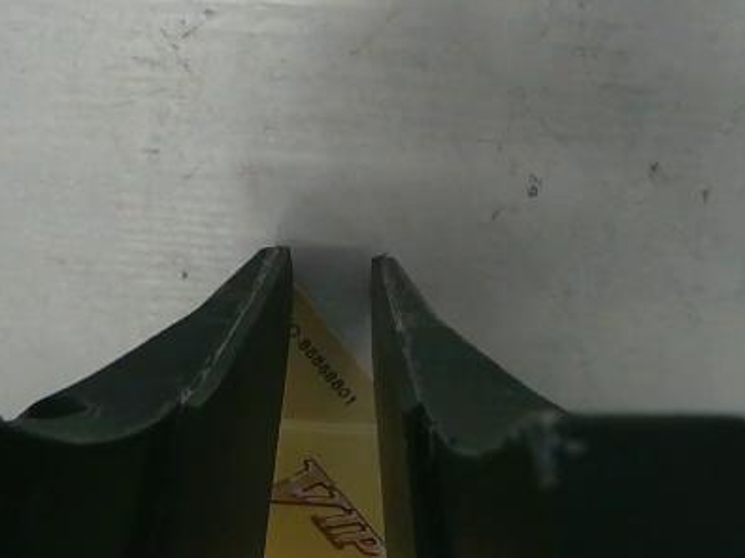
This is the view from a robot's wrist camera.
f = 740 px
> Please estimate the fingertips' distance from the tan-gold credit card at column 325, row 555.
6.9 centimetres
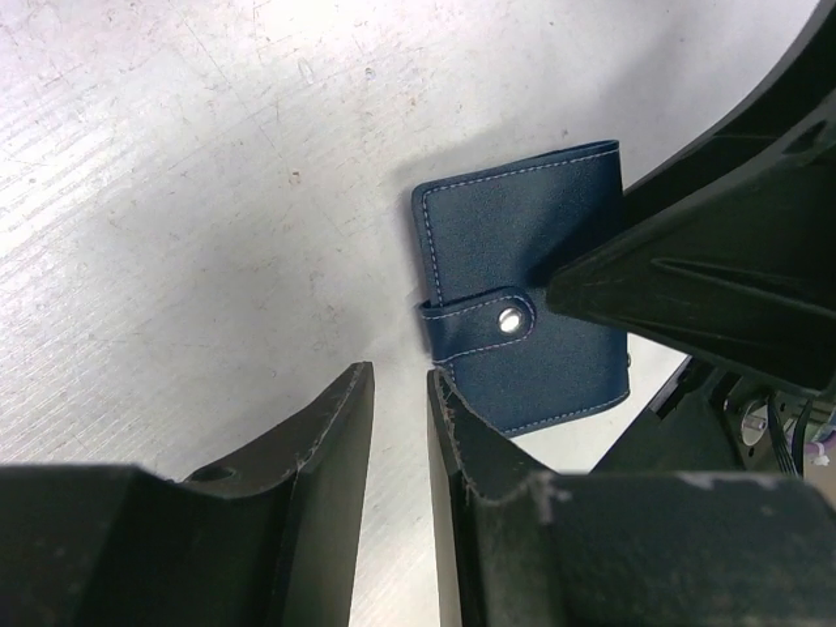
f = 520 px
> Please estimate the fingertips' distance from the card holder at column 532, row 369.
6.4 centimetres
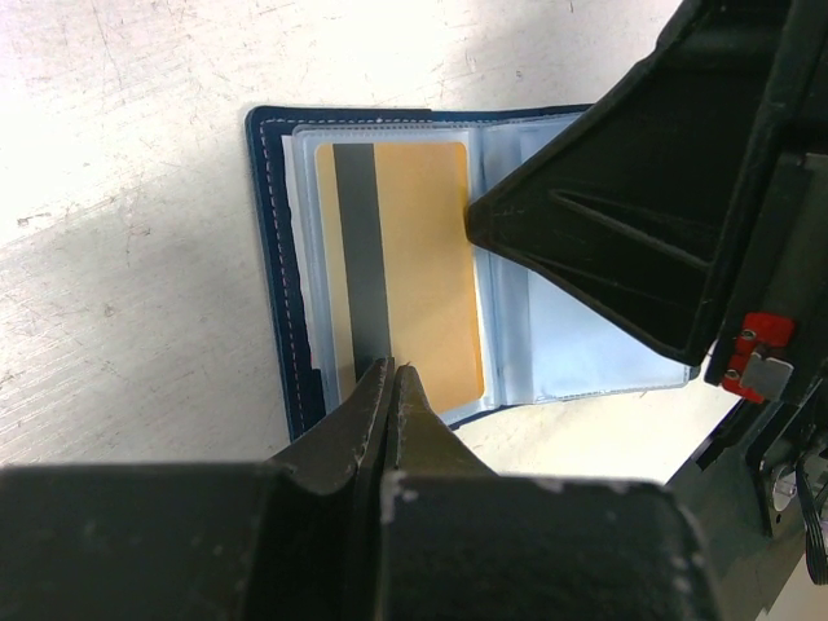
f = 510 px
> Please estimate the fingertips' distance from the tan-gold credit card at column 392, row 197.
5.2 centimetres
